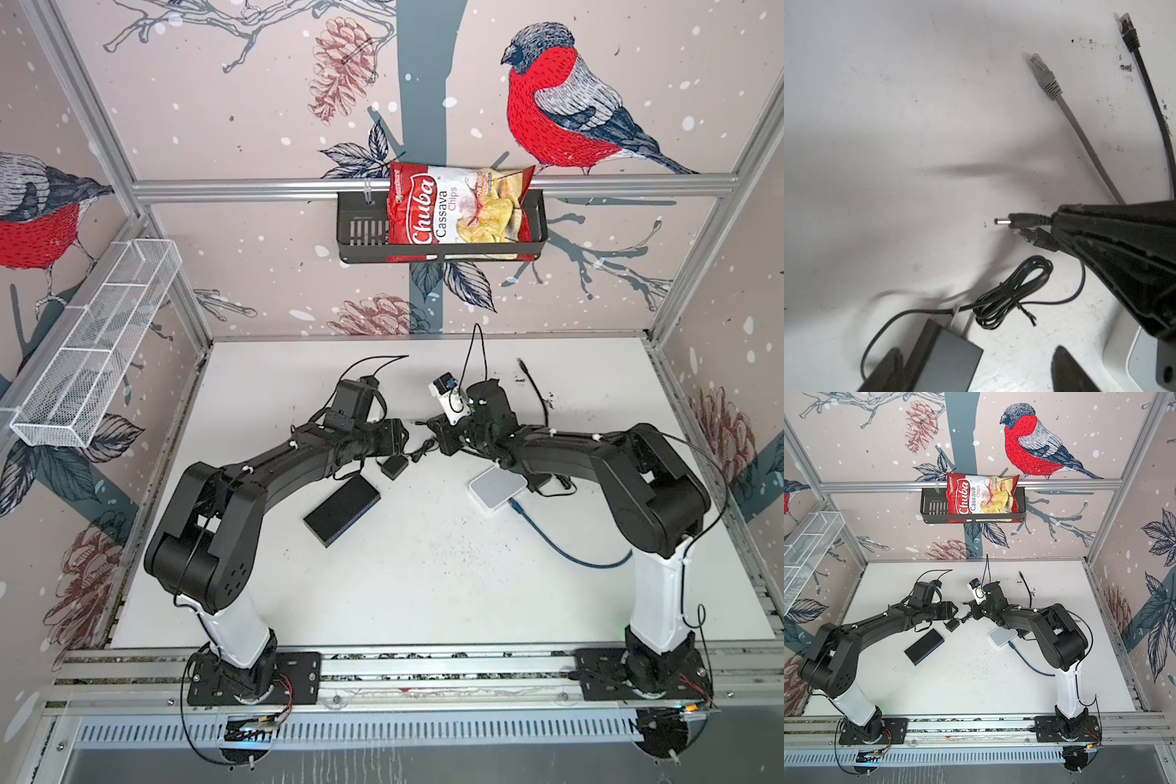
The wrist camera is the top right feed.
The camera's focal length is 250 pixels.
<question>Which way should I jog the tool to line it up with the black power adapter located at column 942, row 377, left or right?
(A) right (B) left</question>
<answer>B</answer>
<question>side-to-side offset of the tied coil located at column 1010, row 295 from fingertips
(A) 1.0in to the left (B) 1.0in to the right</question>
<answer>B</answer>
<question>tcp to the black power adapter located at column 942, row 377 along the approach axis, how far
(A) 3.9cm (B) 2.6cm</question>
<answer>B</answer>
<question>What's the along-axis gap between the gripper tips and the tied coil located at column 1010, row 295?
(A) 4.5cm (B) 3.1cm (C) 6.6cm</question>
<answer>C</answer>
